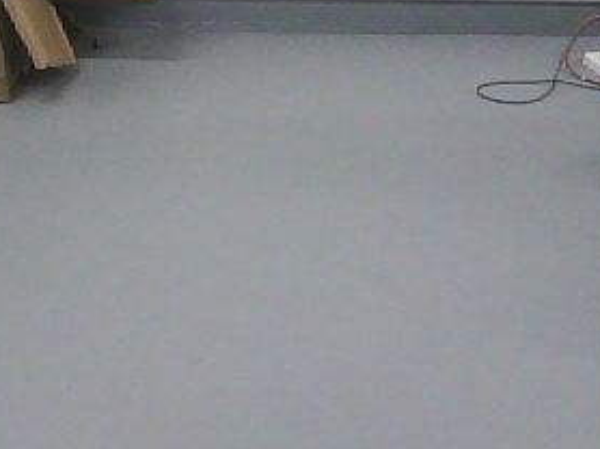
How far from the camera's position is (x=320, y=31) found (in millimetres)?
3137

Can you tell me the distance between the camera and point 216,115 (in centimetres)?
257.5

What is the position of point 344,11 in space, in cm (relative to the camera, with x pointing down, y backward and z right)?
(-60.8, -309.9, 12.5)

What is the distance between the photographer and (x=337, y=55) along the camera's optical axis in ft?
9.79

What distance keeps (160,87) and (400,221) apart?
868 mm

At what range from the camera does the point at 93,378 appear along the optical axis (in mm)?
1632

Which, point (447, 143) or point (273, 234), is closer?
point (273, 234)

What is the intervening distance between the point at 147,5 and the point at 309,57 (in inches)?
19.85

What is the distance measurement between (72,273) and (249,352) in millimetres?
397

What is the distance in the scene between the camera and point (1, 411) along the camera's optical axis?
1553 millimetres

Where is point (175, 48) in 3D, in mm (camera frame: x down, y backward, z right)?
(-488, -2973, -345)

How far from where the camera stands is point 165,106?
8.587 feet

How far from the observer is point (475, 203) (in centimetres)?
222.2

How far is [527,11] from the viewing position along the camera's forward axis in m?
3.12

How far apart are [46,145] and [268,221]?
0.60 metres

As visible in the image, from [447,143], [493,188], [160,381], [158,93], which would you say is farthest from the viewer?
[158,93]

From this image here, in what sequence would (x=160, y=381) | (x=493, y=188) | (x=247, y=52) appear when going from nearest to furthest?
1. (x=160, y=381)
2. (x=493, y=188)
3. (x=247, y=52)

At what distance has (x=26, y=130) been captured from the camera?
245.8 cm

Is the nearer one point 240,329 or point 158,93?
point 240,329

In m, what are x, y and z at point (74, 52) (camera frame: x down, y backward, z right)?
(-0.445, -2.768, -0.585)

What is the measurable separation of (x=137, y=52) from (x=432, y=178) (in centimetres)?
103.5

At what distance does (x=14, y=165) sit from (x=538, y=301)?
1.14 metres

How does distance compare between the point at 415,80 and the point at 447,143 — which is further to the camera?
the point at 415,80
